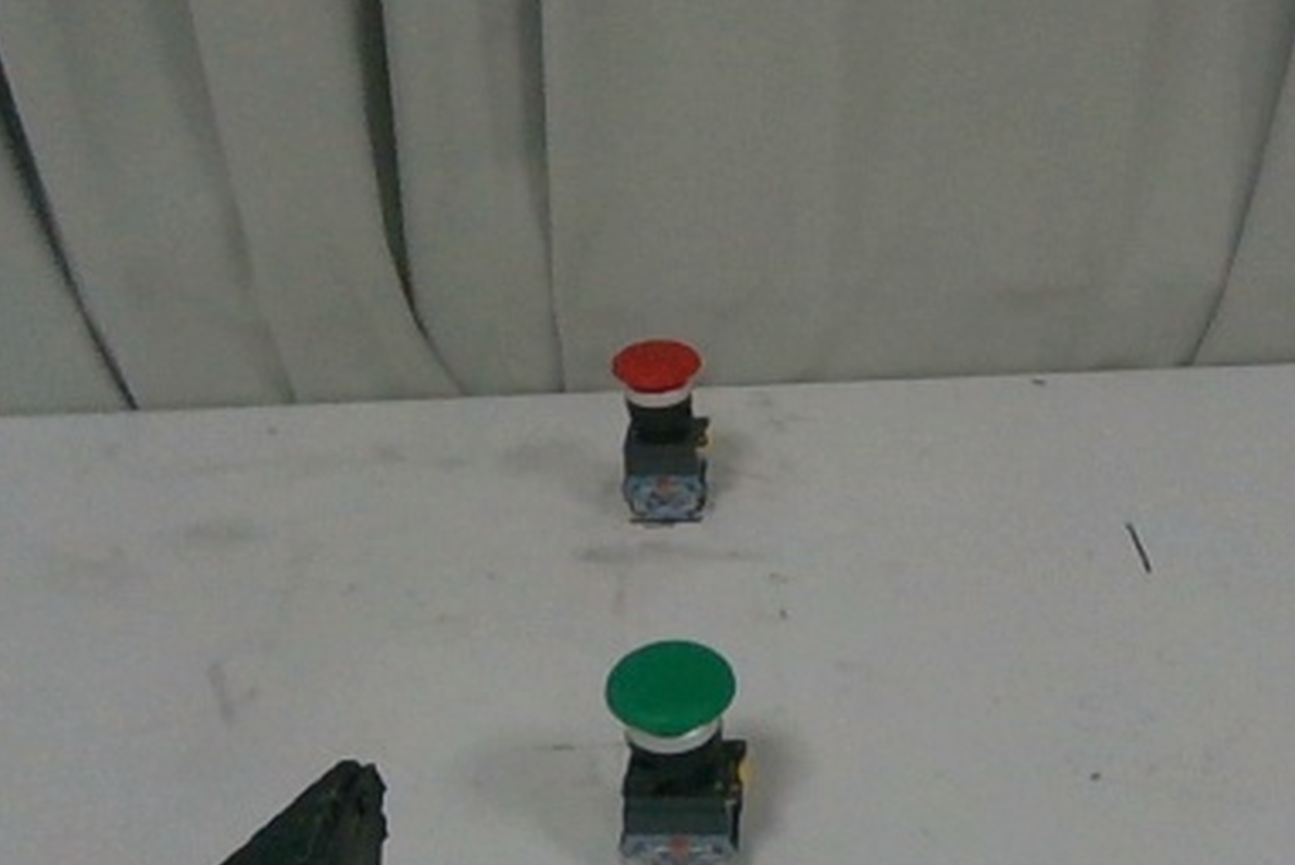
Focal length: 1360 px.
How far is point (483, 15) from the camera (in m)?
0.58
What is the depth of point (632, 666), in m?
0.40
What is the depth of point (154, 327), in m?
0.68
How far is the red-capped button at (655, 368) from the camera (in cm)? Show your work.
True size: about 3.8 cm
Edges: (611, 368), (700, 368)
Size in the image = 700 - 611 = 89 px
Distance = focal length * true size / size in the image = 1360 * 3.8 / 89 = 58.1 cm
